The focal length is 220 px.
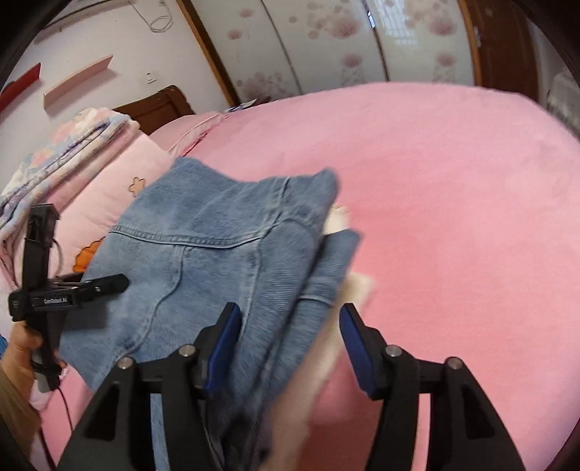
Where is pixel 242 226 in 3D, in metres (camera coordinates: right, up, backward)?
(-0.039, 0.019, -0.177)

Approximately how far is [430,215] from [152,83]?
185.3cm

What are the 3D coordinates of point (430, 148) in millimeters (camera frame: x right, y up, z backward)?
(288, 209, -361)

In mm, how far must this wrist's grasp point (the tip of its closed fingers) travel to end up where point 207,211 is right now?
130

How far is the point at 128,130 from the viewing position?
0.49 metres

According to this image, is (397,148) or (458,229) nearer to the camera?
(458,229)

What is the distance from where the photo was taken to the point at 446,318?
0.18 meters

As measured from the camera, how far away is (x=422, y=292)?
20.4cm

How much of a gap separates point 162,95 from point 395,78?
1.68 meters

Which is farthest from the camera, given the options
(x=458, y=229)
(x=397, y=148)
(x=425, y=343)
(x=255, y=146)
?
(x=255, y=146)

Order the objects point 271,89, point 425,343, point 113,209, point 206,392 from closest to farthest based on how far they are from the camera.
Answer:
1. point 206,392
2. point 425,343
3. point 113,209
4. point 271,89

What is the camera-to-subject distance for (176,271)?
0.17 metres

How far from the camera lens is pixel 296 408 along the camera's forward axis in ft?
0.45

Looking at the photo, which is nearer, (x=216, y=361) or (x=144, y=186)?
(x=216, y=361)

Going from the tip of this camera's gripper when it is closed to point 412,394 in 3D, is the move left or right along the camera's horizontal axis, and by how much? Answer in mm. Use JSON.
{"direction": "right", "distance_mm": 38}

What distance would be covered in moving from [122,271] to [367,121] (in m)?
0.65

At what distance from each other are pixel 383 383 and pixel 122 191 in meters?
0.73

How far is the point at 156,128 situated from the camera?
1.11 m

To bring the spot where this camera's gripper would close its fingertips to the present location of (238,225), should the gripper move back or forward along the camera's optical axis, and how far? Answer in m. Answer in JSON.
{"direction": "forward", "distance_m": 0.050}

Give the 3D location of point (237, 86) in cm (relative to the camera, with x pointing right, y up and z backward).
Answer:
(-51.7, 157.3, -167.7)

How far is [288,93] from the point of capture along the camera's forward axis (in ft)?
5.29

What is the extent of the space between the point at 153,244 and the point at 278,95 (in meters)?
2.02

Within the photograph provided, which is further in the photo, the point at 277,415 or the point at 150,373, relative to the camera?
the point at 277,415

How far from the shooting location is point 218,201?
0.21 meters

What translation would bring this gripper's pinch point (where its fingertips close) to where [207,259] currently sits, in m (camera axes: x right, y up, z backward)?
(-0.066, 0.029, -0.036)

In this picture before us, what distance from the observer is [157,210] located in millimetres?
210

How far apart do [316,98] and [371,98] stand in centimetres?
30.5
